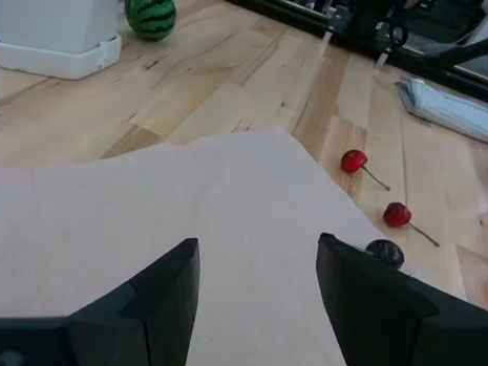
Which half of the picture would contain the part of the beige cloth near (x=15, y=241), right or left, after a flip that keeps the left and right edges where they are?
left
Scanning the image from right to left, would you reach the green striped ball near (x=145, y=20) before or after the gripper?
after
